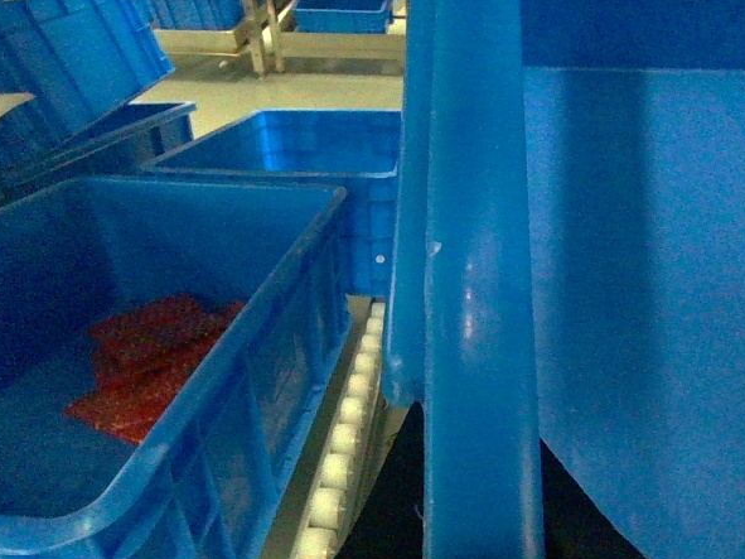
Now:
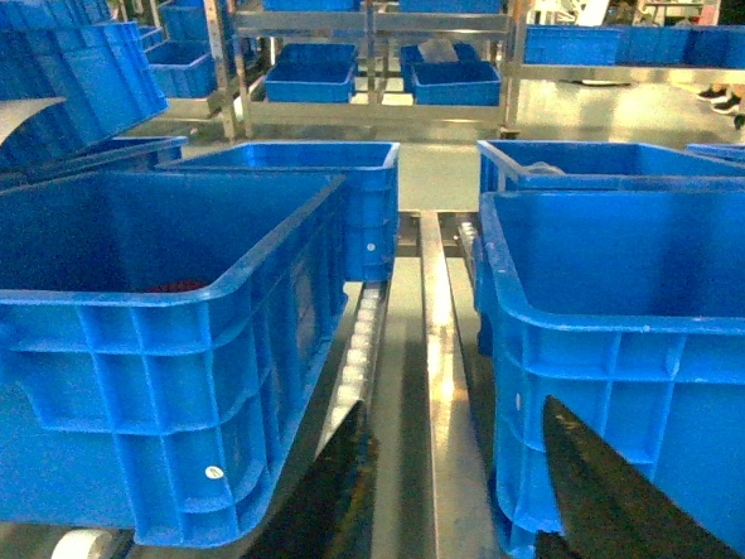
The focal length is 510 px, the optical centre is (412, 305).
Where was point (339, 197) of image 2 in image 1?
[336, 221]
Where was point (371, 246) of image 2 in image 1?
[380, 258]
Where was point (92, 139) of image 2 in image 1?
[81, 124]
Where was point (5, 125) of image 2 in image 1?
out of view
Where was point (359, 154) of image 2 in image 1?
[380, 124]
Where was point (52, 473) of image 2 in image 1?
out of view
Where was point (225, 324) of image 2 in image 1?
[131, 526]
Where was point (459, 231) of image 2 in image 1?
hidden
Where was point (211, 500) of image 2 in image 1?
out of view
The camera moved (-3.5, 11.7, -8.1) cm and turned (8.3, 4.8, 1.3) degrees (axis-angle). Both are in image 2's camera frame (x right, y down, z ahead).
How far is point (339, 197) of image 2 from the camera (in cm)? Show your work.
Match in image 1: (336, 221)
Lens distortion: small
Corrected for the turn = (336, 221) rotated by (-8.3, -4.8, -1.3) degrees = (292, 297)
Parallax in y = 297 − 197 = 100 px
Pixels from centre = 297 − 305 = -8 px
Depth = (focal length × move down − pixels from centre × move ahead) / parallax = (510 × 11.7 − (-8) × (-8.1)) / 100 = (5967 − 64.8) / 100 = 5902.2 / 100 = 59.0 cm
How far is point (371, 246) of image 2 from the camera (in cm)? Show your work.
Match in image 1: (380, 258)
Lens distortion: small
Corrected for the turn = (380, 258) rotated by (-8.3, -4.8, -1.3) degrees = (337, 333)
Parallax in y = 333 − 246 = 87 px
Pixels from centre = 333 − 305 = 28 px
Depth = (focal length × move down − pixels from centre × move ahead) / parallax = (510 × 11.7 − 28 × (-8.1)) / 87 = (5967 − (-226.8)) / 87 = 6193.8 / 87 = 71.2 cm
